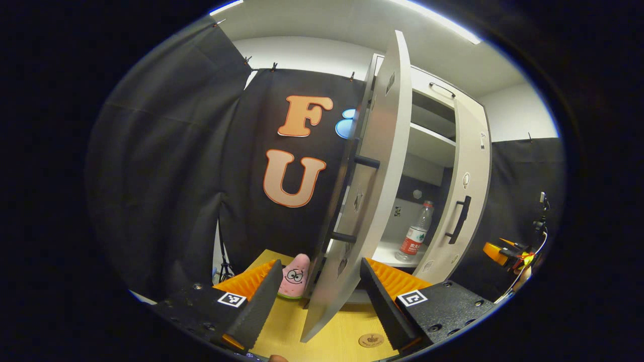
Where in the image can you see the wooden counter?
(342, 329)

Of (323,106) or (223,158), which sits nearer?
(223,158)

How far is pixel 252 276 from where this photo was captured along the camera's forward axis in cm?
10.2

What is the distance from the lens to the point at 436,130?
0.586m

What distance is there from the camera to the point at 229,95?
0.625m

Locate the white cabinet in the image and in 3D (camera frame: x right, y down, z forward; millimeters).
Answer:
(433,100), at (381, -323, 375)

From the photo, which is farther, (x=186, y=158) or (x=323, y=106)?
(x=323, y=106)

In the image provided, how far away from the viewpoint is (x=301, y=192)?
0.765 m

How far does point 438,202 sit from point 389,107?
26.83 inches

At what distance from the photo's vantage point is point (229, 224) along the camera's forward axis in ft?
2.394

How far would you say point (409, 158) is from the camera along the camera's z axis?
645mm

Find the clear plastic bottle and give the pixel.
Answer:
[414, 233]

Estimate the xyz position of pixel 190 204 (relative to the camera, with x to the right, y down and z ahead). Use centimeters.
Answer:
(-57.2, 10.4, 52.8)

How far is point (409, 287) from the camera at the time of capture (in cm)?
7.7

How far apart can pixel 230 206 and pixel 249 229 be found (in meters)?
0.175

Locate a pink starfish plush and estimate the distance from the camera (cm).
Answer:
[294, 276], 44.2 cm

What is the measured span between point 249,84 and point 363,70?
0.770 m

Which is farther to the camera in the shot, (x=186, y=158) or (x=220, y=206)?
(x=220, y=206)

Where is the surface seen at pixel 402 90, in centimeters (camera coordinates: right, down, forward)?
(8.8, -11.4, 12.9)

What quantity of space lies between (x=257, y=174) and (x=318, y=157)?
326mm

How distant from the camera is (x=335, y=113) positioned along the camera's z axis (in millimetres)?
783
